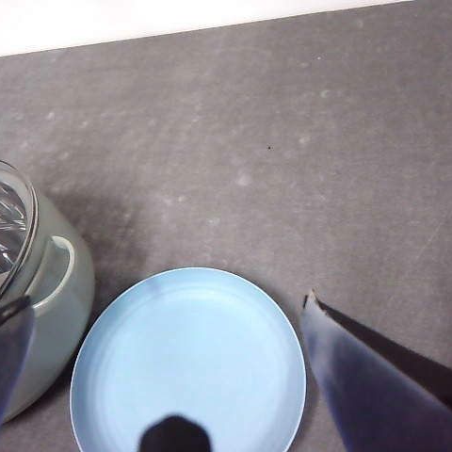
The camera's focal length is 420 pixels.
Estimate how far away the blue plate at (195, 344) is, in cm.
36.4
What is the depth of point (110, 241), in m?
0.489
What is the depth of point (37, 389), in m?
0.366
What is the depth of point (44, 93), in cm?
72.9
